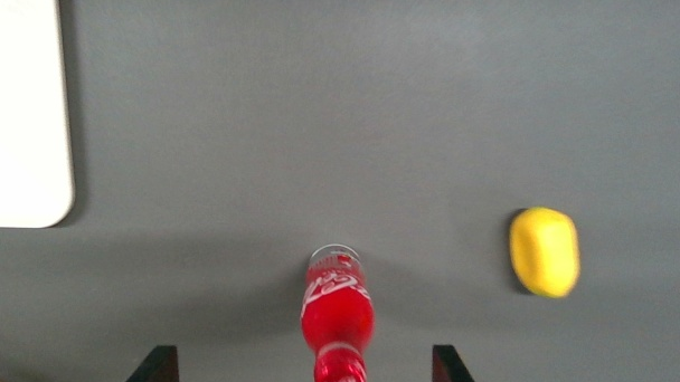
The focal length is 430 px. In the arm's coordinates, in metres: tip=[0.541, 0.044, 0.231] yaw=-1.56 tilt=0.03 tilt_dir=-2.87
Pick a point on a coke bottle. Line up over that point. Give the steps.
Coke bottle: pixel (337, 332)
Going straight down, the gripper lands at: (315, 223)
Offset right in the image ≈ 0.016 m
Offset up in the image ≈ -0.034 m
Image right, in the arm's axes = (cos(yaw), sin(yaw)) = (cos(-1.56), sin(-1.56)) = (0.011, -1.000)
Image up, in the arm's axes = (-sin(yaw), cos(yaw)) = (1.000, 0.011)
Move = offset right · image right + offset up · image up = 0.016 · (0.011, -1.000) + (-0.034) · (1.000, 0.011) = (-0.034, -0.016) m
Target = tip + move = (0.541, 0.044) + (-0.034, -0.016) = (0.507, 0.028) m
Length of the move = √((-0.034)² + (-0.016)²) = 0.038 m
Lined up before the move (within 0.02 m)? 0.038 ≥ 0.02, so no
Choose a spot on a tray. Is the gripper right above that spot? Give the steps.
Tray: pixel (11, 84)
Going straight down, the gripper lands at: (315, 223)
Offset right in the image ≈ -0.253 m
Offset up in the image ≈ 0.127 m
Image right, in the arm's axes = (cos(yaw), sin(yaw)) = (cos(-1.56), sin(-1.56)) = (0.011, -1.000)
Image up, in the arm's axes = (-sin(yaw), cos(yaw)) = (1.000, 0.011)
Move = offset right · image right + offset up · image up = -0.253 · (0.011, -1.000) + 0.127 · (1.000, 0.011) = (0.124, 0.254) m
Target = tip + move = (0.541, 0.044) + (0.124, 0.254) = (0.665, 0.298) m
Length of the move = √(0.124² + 0.254²) = 0.283 m
Lined up (within 0.02 m)? 0.283 ≥ 0.02, so no
